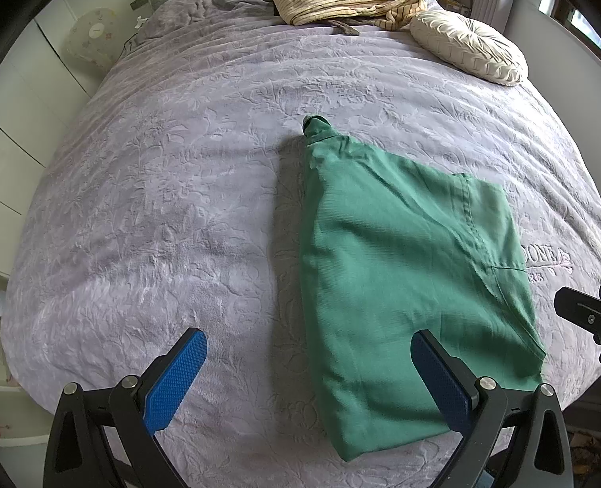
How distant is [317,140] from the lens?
10.76 inches

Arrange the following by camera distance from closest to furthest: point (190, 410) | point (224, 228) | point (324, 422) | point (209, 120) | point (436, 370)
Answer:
1. point (436, 370)
2. point (324, 422)
3. point (190, 410)
4. point (224, 228)
5. point (209, 120)

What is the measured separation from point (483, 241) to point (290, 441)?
280mm

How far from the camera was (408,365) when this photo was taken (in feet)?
0.541

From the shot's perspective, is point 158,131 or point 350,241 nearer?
point 350,241

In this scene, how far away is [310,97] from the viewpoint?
0.372 m

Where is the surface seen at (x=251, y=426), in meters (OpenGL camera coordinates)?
(-0.050, -0.183, -0.193)

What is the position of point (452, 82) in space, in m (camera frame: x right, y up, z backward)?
(0.311, 0.343, -0.354)

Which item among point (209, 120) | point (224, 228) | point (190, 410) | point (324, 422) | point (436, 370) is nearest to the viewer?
point (436, 370)

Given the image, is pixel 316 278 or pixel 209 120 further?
pixel 209 120

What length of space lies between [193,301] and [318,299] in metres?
0.142

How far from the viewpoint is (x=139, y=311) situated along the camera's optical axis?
24.8 cm

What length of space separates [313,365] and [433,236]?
6.15 inches

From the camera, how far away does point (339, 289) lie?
0.659ft

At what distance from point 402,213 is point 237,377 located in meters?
0.229

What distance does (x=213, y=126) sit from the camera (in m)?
0.370

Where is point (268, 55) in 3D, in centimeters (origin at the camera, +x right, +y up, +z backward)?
(-8.0, 46.0, -46.2)

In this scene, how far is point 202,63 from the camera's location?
0.500m

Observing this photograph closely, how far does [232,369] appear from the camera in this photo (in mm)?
218

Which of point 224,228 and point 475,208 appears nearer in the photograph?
point 475,208

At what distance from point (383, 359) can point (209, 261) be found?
20.8cm

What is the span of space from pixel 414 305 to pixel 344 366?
0.255 feet

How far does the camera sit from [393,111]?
13.06 inches
